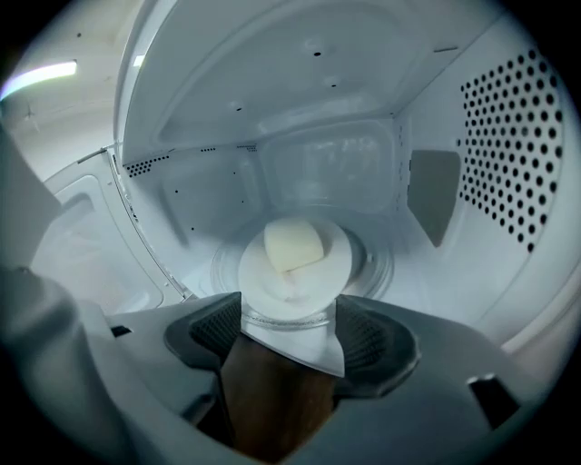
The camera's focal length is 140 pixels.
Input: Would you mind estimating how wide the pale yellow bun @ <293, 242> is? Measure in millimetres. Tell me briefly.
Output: The estimated width of the pale yellow bun @ <293, 242> is 58 mm.
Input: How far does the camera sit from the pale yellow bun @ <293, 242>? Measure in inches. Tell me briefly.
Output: The pale yellow bun @ <293, 242> is at a depth of 5.5 in.
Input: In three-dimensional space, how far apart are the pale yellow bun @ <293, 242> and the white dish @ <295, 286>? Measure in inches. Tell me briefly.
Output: distance from the pale yellow bun @ <293, 242> to the white dish @ <295, 286> is roughly 1.7 in
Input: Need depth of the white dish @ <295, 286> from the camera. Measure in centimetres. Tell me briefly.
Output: The camera is separated from the white dish @ <295, 286> by 12.5 cm.
